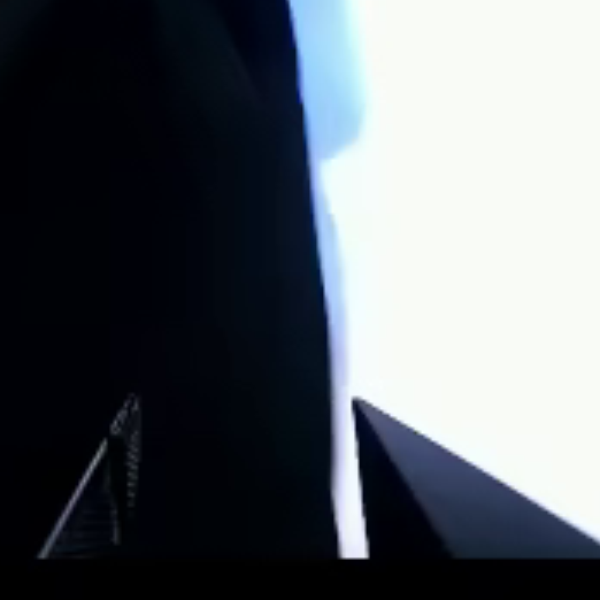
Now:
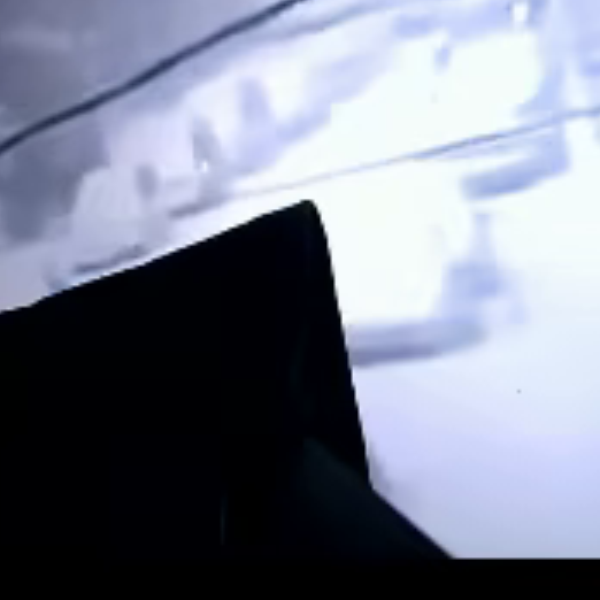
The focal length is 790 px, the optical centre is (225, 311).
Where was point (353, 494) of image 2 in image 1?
on the gripper
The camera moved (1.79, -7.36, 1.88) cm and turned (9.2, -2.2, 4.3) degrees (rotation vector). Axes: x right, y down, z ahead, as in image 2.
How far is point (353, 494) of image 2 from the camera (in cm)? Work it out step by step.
In image 1: it moves with the camera, so can't triangulate
Depth ≈ 11.6 cm
